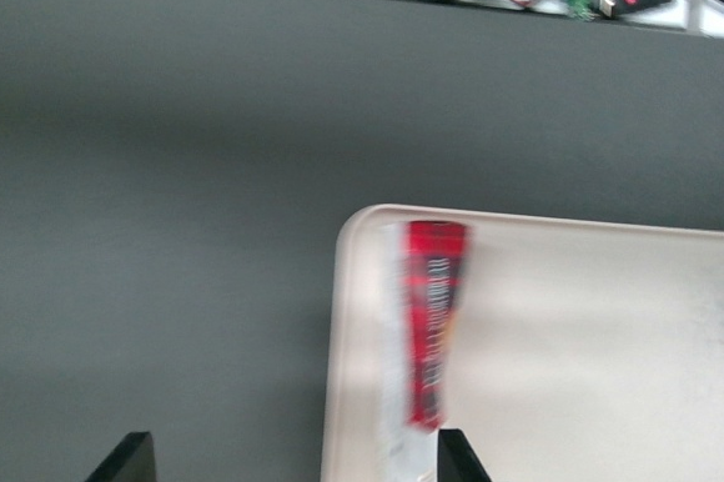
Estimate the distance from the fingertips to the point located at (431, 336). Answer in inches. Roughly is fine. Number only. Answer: 7
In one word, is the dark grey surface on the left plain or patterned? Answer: Plain
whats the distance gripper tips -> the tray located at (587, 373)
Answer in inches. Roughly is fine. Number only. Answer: 13
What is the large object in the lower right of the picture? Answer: It is a cream tray with a rounded corner and a raised rim.
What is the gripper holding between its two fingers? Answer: Nothing that can be seen
